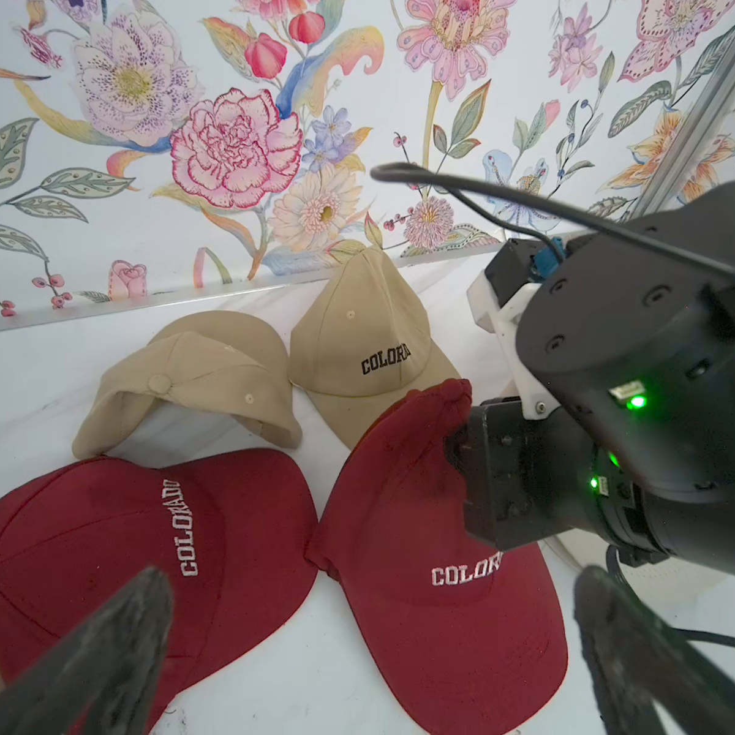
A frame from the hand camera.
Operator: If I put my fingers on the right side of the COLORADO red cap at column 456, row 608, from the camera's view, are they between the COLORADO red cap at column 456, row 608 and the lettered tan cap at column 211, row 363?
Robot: No
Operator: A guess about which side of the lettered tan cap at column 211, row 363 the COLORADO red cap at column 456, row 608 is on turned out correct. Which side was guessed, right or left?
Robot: Right
